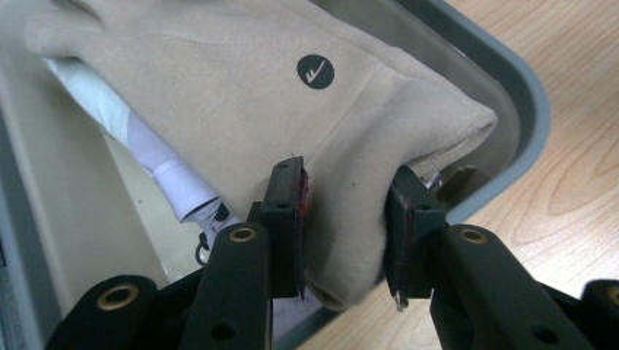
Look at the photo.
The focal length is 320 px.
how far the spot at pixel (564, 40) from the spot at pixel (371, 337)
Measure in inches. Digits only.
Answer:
9.5
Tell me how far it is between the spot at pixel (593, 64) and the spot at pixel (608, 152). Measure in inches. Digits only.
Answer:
2.6
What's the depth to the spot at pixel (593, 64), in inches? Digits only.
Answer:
8.3
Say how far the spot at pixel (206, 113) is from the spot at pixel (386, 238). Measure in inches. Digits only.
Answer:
2.7
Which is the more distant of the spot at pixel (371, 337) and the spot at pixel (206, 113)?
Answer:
spot at pixel (371, 337)
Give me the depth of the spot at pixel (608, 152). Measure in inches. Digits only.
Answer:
7.4
